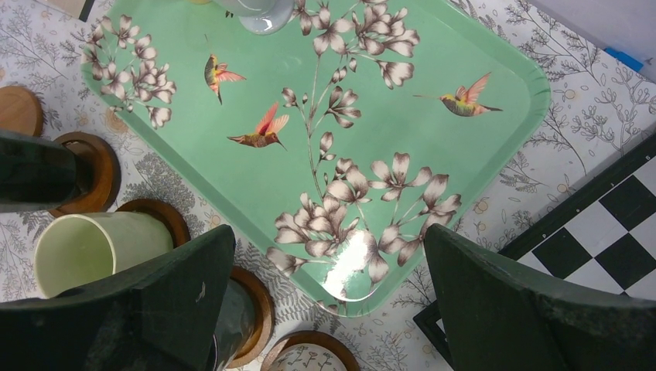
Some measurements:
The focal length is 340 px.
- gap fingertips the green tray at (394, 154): 0.207 m
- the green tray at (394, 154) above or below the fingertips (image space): above
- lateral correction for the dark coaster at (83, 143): 0.298 m left
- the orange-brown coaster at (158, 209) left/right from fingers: 0.197 m left
